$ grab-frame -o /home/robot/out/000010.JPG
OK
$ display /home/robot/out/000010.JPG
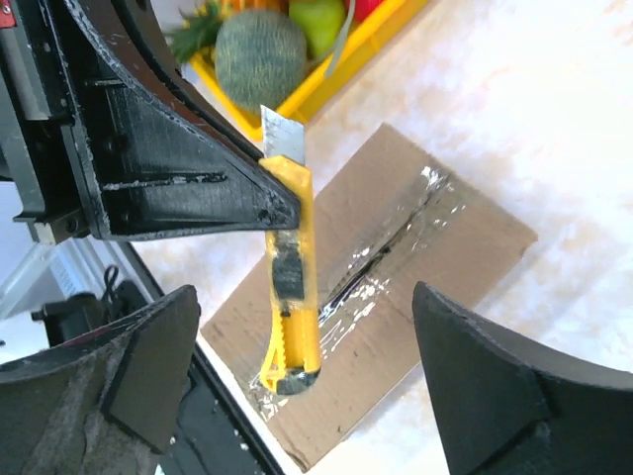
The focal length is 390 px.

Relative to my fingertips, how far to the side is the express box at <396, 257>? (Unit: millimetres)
It's 71 mm to the right.
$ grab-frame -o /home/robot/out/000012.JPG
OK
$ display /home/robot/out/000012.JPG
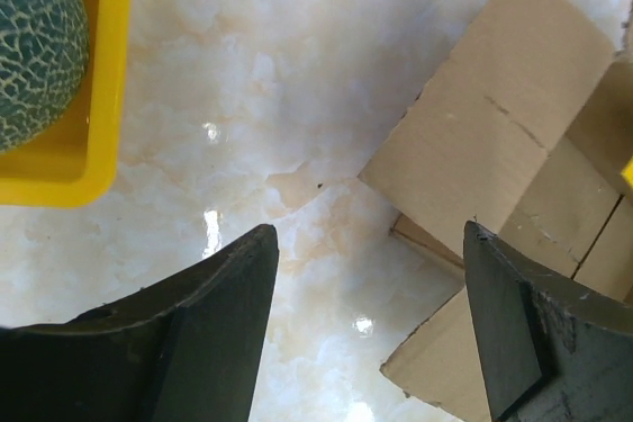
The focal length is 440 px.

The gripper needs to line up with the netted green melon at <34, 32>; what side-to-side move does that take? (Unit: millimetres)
It comes to 118 mm to the left.
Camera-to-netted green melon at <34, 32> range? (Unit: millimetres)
I'd say 153 mm.
